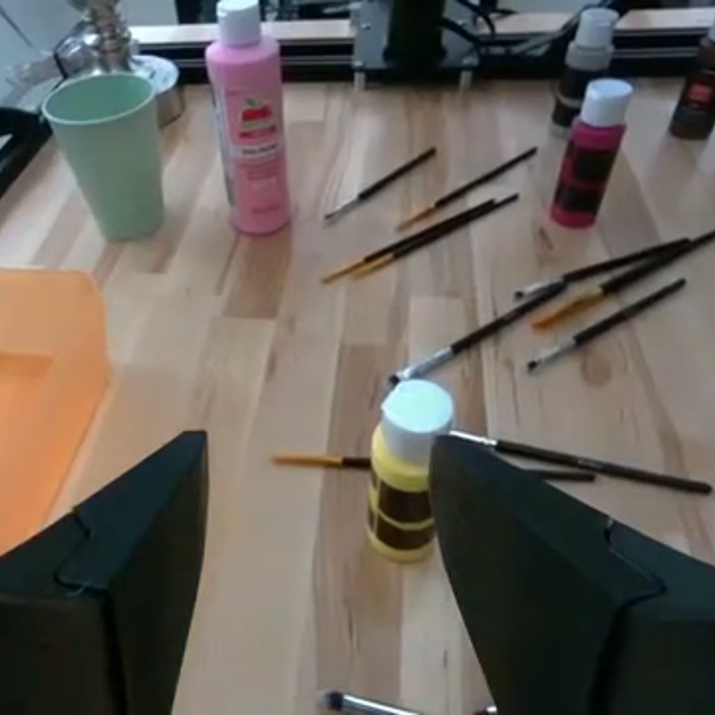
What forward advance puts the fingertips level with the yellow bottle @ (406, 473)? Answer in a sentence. The yellow bottle @ (406, 473) lies ahead of the gripper tips, along the gripper axis, by 0.132 m.
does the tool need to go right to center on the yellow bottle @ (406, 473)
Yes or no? yes
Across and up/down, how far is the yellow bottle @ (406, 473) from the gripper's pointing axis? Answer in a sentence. The in-plane displacement from the gripper axis to the yellow bottle @ (406, 473) amounts to 0.046 m right and 0.074 m down.
